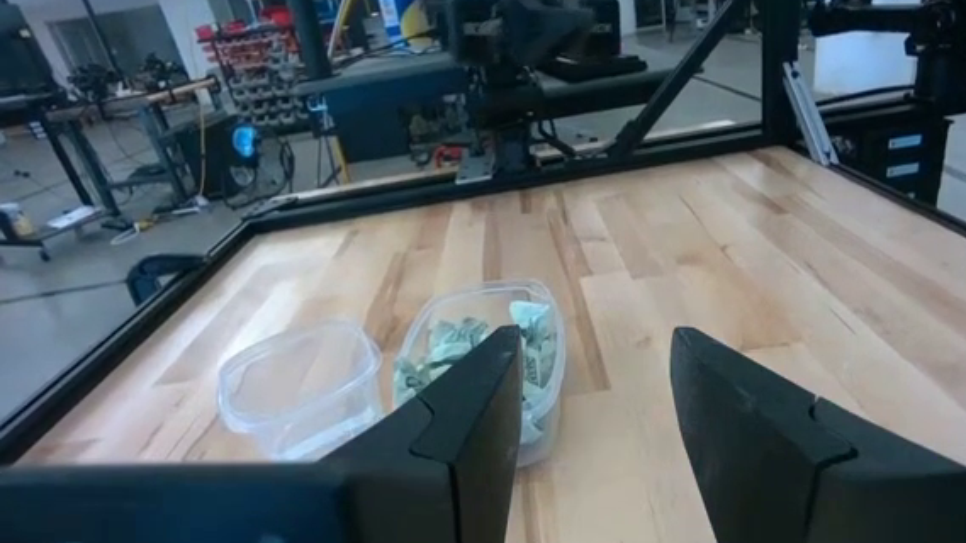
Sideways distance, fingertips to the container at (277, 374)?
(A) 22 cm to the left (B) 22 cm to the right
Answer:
A
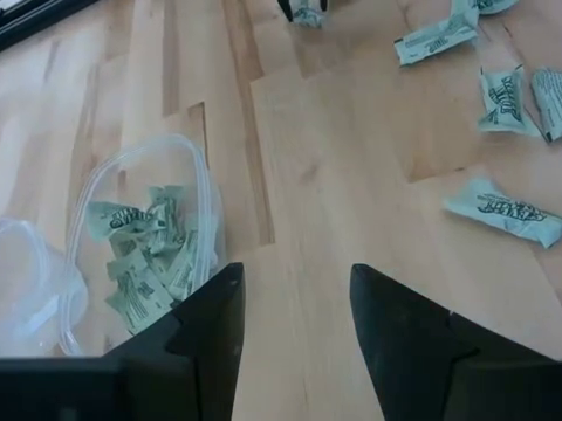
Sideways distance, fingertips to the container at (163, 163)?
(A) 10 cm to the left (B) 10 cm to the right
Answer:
A
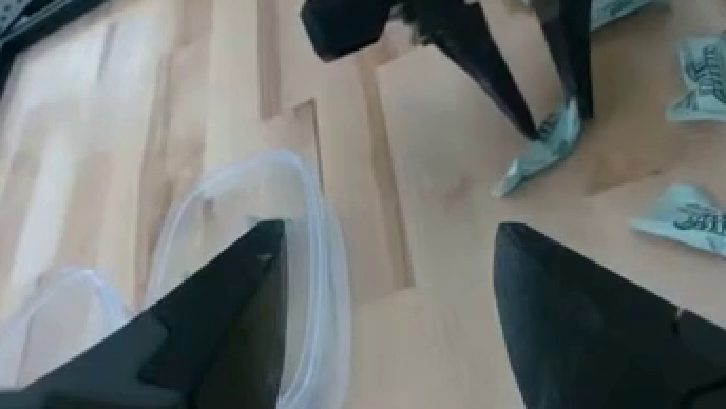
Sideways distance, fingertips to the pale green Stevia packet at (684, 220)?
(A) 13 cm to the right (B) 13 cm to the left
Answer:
A
